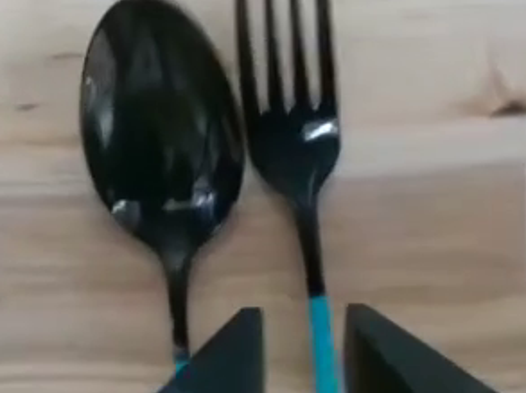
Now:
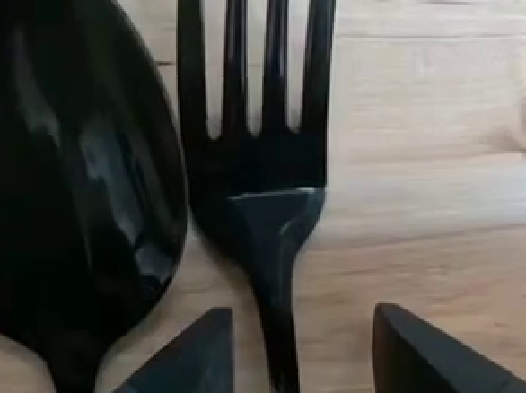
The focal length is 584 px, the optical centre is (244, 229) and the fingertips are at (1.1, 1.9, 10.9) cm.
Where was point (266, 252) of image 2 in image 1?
[300, 186]
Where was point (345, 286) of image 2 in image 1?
[358, 211]
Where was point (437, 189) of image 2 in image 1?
[423, 142]
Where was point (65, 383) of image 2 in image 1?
[172, 271]
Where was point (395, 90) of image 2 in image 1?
[389, 76]
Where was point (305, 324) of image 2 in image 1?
[328, 240]
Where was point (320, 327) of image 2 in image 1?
[340, 241]
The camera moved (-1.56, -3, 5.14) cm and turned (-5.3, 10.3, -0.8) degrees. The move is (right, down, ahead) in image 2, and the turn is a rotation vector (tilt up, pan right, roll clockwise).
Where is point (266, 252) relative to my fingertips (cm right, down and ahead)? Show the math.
Match in image 1: (300, 186)
Lens distortion: small
Without the rotation = (300, 186) rotated by (5.3, -10.3, 0.8) degrees = (196, 131)
Disparity in y = 131 - 252 = -121 px
Pixels from centre = 131 - 229 = -98 px
Depth = (focal length * move down - pixels from centre * move ahead) / disparity = (584 * (-3) - (-98) * 5.14) / (-121) = (-1752 - (-503.72)) / (-121) = -1248.28 / (-121) = 10.3 cm
Right of the camera = (x - centre x) * depth / focal length = (266 - 244) * 10.3 / 584 = 0.4 cm
Down from the camera = (y - centre y) * depth / focal length = (252 - 229) * 10.3 / 584 = 0.4 cm
Offset = (right, down, depth) - fingertips = (0.4, 0.4, 10.3) - (1.1, 1.9, 10.9) = (-0.7, -1.5, -0.6) cm
Between the fingers? maybe
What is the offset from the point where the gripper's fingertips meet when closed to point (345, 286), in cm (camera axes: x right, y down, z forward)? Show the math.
Match in image 1: (358, 211)
Lens distortion: small
Without the rotation = (358, 211) rotated by (5.3, -10.3, 0.8) degrees = (253, 158)
Disparity in y = 158 - 286 = -128 px
Pixels from centre = 158 - 229 = -71 px
Depth = (focal length * move down - pixels from centre * move ahead) / disparity = (584 * (-3) - (-71) * 5.14) / (-128) = (-1752 - (-364.94)) / (-128) = -1387.06 / (-128) = 10.8 cm
Right of the camera = (x - centre x) * depth / focal length = (345 - 244) * 10.8 / 584 = 1.9 cm
Down from the camera = (y - centre y) * depth / focal length = (286 - 229) * 10.8 / 584 = 1.1 cm
Offset = (right, down, depth) - fingertips = (1.9, 1.1, 10.8) - (1.1, 1.9, 10.9) = (0.8, -0.8, -0.1) cm
Between the fingers? yes
